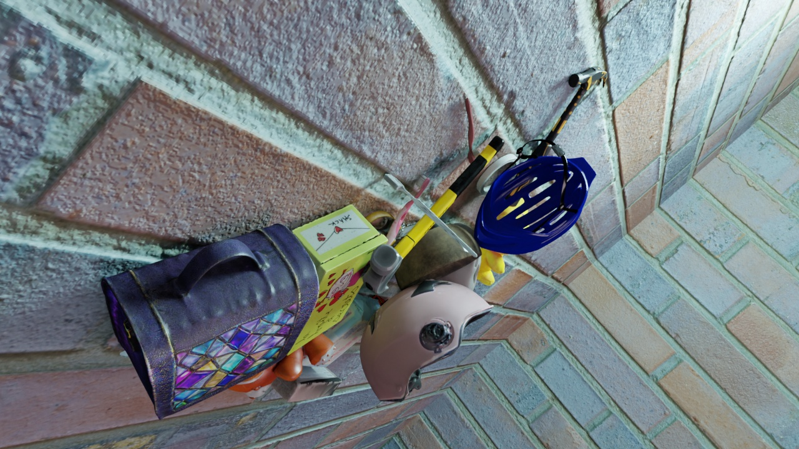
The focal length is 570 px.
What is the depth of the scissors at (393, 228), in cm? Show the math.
Edges: (366, 218), (405, 218)
True span across the line of sight ≈ 6.5 cm
Apparent span = 405 - 366 = 39 px
Distance from the camera = focal length * true span / apparent span = 570 * 6.5 / 39 = 95.0 cm
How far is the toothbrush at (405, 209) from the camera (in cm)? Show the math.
Edges: (388, 174), (388, 245)
True span across the line of sight ≈ 11.1 cm
Apparent span = 245 - 174 = 71 px
Distance from the camera = focal length * true span / apparent span = 570 * 11.1 / 71 = 89.1 cm
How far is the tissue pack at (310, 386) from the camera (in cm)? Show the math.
Edges: (274, 390), (337, 376)
True span across the line of sight ≈ 12.3 cm
Apparent span = sqrt((337 - 274)^2 + (390 - 376)^2) = 65 px
Distance from the camera = focal length * true span / apparent span = 570 * 12.3 / 65 = 107.9 cm
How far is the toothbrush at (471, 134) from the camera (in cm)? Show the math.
Edges: (468, 98), (471, 162)
True span across the line of sight ≈ 9.7 cm
Apparent span = sqrt((471 - 468)^2 + (162 - 98)^2) = 64 px
Distance from the camera = focal length * true span / apparent span = 570 * 9.7 / 64 = 86.4 cm
